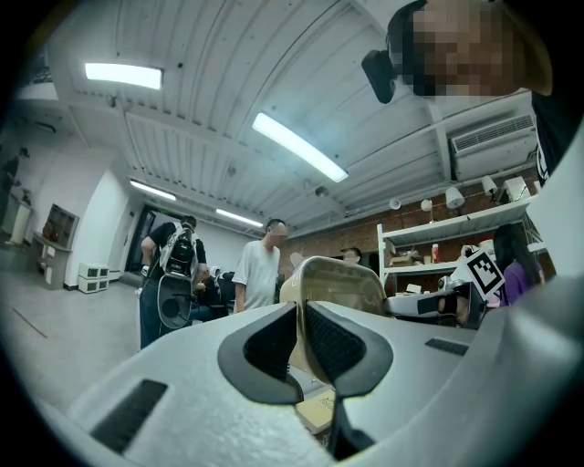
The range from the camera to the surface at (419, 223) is 5.7 feet.
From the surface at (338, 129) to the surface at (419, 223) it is 5.9 feet.
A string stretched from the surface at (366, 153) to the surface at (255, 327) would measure 7.0 feet.
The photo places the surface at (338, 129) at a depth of 4.5 feet.
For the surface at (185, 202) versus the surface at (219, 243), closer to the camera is the surface at (185, 202).
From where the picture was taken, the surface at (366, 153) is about 5.3 feet away.
